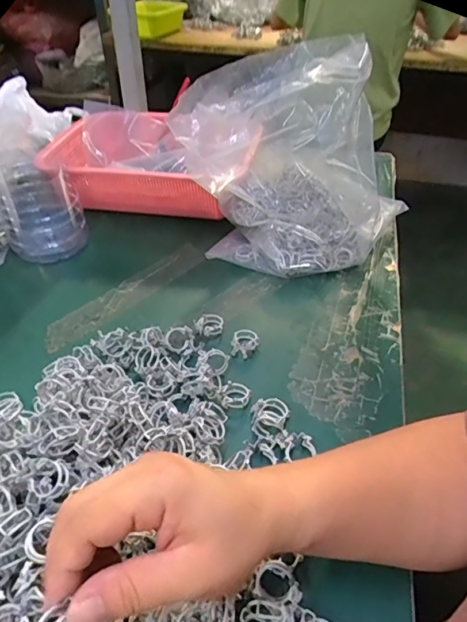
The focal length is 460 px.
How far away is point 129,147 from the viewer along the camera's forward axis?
2.356 feet

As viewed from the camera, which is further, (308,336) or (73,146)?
(73,146)

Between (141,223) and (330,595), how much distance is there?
0.509 metres

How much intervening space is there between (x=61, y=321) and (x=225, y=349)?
0.187 meters

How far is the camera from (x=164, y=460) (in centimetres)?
21.4

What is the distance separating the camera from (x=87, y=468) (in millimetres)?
320

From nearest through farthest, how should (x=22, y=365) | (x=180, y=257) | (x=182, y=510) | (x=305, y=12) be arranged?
1. (x=182, y=510)
2. (x=22, y=365)
3. (x=180, y=257)
4. (x=305, y=12)

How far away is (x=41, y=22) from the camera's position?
1.658m

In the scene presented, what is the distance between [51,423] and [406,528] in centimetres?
24.9

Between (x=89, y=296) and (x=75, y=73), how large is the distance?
154.6cm

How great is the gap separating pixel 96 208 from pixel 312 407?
433 millimetres

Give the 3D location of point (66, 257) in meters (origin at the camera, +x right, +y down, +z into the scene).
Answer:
(-0.217, -0.070, 0.594)

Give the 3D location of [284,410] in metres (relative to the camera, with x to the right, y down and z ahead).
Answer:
(0.045, 0.087, 0.401)

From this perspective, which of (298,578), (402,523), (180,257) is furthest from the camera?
(180,257)

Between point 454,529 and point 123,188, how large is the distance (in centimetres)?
54.4

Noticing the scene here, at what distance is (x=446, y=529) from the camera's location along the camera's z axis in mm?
279

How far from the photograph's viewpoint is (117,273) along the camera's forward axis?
56.7 cm

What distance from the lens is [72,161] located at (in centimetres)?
69.6

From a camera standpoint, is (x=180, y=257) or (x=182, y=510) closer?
(x=182, y=510)

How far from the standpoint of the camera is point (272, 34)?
133.3 cm

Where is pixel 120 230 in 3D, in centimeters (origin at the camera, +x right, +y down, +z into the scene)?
(-15.6, -11.2, 63.3)

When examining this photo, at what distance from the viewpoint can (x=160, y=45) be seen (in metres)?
1.390

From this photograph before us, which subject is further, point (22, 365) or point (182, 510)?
point (22, 365)
